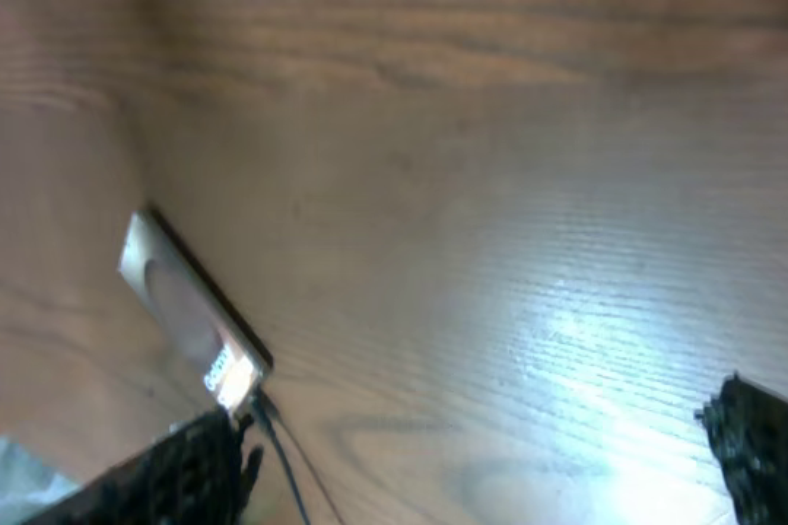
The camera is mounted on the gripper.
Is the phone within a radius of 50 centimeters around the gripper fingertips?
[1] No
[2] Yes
2

